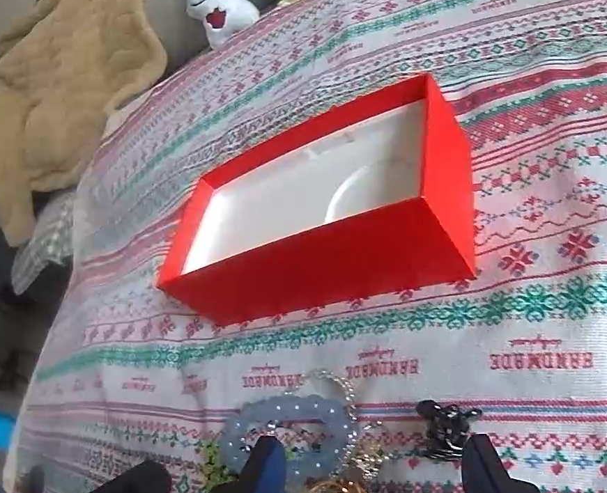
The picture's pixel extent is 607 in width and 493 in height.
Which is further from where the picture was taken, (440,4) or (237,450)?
(440,4)

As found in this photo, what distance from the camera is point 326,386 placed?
198 millimetres

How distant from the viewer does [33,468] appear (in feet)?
1.330

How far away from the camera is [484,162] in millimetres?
222

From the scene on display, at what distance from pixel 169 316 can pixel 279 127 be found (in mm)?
177

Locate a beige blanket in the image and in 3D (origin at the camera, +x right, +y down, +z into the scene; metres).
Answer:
(59, 76), at (-0.624, -0.458, 0.906)

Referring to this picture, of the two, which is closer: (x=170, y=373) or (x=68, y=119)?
(x=170, y=373)

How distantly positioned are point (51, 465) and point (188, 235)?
30.6 cm

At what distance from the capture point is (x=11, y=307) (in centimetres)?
189.8

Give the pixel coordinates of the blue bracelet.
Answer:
(289, 427)

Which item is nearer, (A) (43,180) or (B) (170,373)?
(B) (170,373)

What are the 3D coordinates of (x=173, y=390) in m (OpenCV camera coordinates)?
(-0.093, 0.096, 0.280)

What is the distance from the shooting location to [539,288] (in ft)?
0.503

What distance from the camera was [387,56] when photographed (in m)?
0.334

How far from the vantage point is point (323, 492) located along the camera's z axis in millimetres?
165

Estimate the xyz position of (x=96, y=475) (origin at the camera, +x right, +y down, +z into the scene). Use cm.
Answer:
(-17.7, 17.1, 28.4)

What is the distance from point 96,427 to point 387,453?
0.913ft

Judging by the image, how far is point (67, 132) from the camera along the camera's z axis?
3.036 ft

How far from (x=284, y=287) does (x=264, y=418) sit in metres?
0.069
